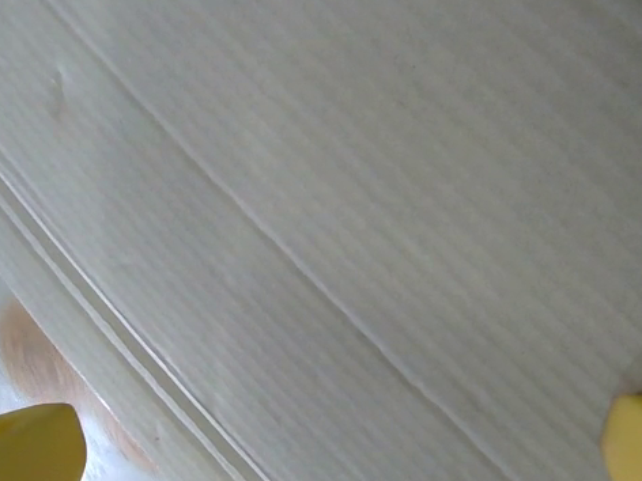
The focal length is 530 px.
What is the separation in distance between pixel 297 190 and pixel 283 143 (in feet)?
0.033

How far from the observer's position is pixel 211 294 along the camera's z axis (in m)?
0.128

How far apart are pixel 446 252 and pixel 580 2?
0.153 ft

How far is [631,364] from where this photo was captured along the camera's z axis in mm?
89

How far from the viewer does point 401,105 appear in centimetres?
9.5

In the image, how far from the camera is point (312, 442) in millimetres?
127

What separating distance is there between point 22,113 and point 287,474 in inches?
4.60

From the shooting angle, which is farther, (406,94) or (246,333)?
(246,333)

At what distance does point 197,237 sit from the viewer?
12.6 cm

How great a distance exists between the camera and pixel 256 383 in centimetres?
13.0

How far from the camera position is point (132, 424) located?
0.156 m

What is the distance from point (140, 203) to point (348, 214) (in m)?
0.056

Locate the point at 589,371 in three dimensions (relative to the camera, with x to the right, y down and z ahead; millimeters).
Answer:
(48, 23, 93)

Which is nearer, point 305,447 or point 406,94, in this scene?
point 406,94

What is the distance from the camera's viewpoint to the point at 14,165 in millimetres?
150

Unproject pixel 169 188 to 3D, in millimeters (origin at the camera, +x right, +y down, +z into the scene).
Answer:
(-35, -12, 125)

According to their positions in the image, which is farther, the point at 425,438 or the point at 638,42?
the point at 425,438
